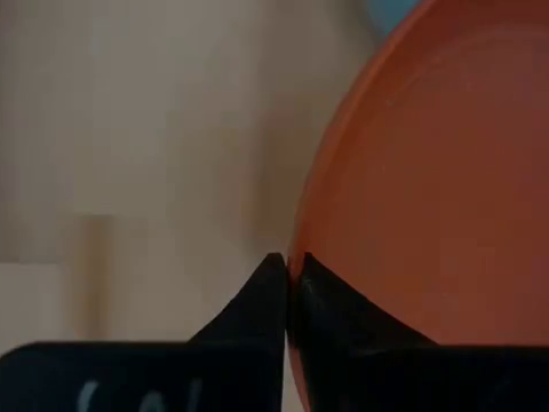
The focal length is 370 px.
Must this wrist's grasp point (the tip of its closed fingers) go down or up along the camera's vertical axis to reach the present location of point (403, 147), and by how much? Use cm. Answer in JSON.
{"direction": "up", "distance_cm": 3.8}

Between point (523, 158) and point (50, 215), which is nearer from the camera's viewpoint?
point (523, 158)

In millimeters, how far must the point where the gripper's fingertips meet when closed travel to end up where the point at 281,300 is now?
34

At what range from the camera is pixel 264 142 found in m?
0.178

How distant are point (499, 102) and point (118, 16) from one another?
153 millimetres

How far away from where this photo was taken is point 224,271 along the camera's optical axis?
0.184 m

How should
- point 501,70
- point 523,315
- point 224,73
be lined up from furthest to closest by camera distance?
point 224,73 → point 523,315 → point 501,70

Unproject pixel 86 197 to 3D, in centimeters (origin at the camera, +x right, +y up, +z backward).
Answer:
(-8.7, 0.4, -16.6)

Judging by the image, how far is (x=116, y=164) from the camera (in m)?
0.167

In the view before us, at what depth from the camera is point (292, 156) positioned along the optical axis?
0.597 ft

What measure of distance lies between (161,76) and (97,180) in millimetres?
56

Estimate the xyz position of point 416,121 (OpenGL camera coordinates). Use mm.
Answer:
(44, 26, -116)

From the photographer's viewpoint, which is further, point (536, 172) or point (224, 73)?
point (224, 73)

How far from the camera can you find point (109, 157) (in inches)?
6.52

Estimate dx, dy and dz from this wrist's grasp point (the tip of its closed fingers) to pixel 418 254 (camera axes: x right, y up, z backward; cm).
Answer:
(4.3, 0.4, -1.7)

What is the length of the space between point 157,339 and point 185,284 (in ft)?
0.105

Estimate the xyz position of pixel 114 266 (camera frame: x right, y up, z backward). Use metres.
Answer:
(-0.076, -0.029, -0.173)

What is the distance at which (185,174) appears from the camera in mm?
173

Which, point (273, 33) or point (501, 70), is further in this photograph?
point (273, 33)

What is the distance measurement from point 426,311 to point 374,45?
0.125m

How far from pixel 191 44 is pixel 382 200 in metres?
0.111

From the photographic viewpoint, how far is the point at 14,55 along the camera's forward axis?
15.2 centimetres

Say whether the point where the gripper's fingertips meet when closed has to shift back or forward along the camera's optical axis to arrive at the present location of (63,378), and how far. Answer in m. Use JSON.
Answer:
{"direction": "back", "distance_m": 0.076}

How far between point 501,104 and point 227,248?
127 millimetres

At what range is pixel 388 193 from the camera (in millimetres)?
118

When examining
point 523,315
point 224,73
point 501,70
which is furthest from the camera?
point 224,73

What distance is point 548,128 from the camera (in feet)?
0.434
